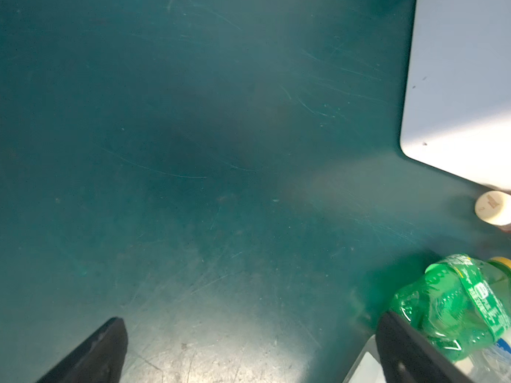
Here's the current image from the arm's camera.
1. Looking at the image, how far left or right of the fingertips is the green bottle? Give it in meters. Roughly is fine. Return JSON. Positive means left.
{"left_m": -0.18}
2. how far till the fingertips are even with the green bottle
Give it in meters. Roughly is fine. Return JSON.
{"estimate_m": 0.08}
